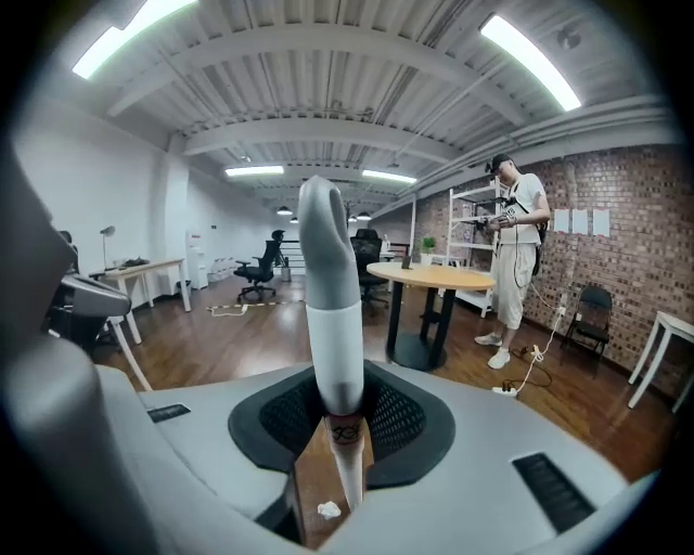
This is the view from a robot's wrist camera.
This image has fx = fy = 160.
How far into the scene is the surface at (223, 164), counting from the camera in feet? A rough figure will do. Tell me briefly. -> Somewhere near 13 ft.
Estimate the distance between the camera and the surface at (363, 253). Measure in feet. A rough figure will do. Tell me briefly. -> Close to 10 ft.
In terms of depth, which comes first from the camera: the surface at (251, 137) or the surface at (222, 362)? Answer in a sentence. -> The surface at (222, 362) is the nearer one.
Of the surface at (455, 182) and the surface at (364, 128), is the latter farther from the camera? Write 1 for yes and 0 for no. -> 0
